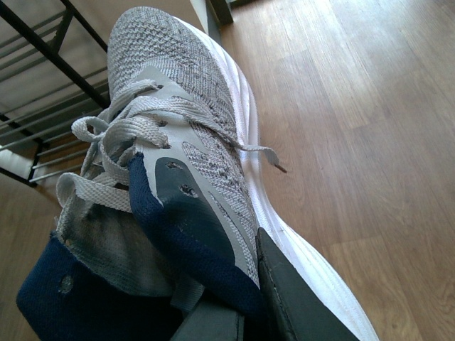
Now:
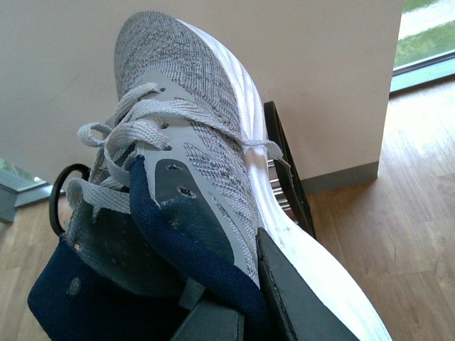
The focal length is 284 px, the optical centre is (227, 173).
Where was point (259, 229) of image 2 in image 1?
on the gripper
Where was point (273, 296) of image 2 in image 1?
on the gripper
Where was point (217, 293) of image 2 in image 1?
on the gripper
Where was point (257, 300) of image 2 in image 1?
on the gripper
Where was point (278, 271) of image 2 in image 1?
on the gripper
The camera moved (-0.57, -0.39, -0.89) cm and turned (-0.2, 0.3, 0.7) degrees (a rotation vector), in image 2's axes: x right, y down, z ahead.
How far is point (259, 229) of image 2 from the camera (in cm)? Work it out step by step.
Match in image 1: it moves with the camera, so can't triangulate
Depth by eye ≈ 9.1 cm
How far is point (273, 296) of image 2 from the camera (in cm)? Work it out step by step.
Match in image 1: it moves with the camera, so can't triangulate
Depth by eye ≈ 6.8 cm
